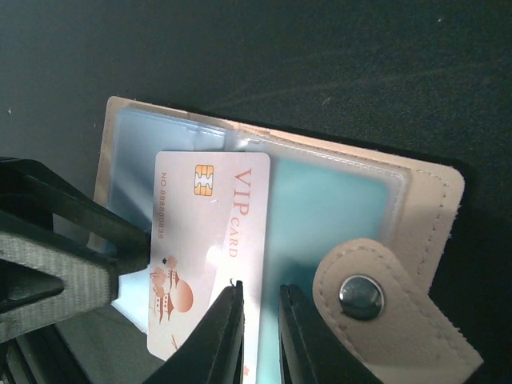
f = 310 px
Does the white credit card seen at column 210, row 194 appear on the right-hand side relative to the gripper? No.
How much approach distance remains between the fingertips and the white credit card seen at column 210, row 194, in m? 0.032 m more.
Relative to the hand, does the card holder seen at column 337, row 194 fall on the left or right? From what I can see, right.
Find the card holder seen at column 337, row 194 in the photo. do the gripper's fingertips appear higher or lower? The gripper's fingertips are lower in the photo.
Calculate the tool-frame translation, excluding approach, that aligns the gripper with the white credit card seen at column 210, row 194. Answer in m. It's 0.019 m to the left and 0.021 m up.
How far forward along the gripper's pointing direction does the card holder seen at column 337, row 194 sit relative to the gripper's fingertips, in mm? Approx. 11 mm.
